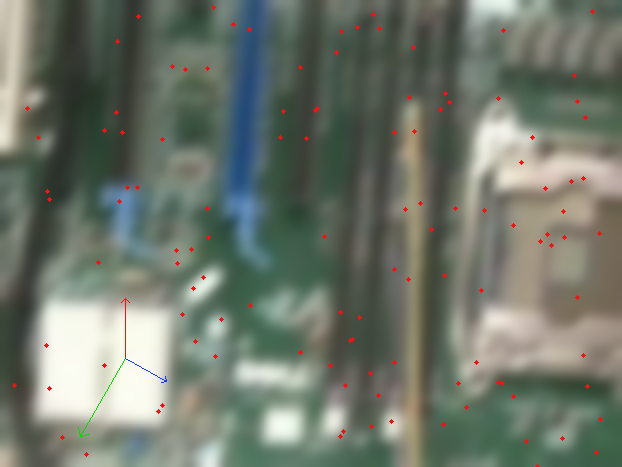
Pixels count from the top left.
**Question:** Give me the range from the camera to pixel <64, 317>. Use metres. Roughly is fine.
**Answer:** Roughly 0.32 m from the viewpoint.

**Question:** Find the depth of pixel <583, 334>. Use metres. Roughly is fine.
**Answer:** It's roughly 0.32 m from the lens.

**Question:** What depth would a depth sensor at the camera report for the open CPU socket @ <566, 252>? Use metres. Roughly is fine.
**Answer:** The open CPU socket @ <566, 252> sits about 0.32 m away.

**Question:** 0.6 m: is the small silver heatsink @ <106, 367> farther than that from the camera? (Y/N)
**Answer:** N.

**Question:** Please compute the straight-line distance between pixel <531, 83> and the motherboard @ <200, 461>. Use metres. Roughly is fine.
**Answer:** Approximately 0.18 m.

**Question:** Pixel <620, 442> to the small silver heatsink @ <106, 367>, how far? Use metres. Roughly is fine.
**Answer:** Looks like 0.18 m.

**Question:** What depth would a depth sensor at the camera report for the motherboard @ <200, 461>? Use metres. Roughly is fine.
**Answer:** 0.33 m, roughly.

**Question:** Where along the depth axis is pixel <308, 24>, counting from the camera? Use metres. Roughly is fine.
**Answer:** Estimated at 0.32 m.

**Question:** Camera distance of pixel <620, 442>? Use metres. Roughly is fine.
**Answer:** Pixel <620, 442> sits about 0.32 m away.

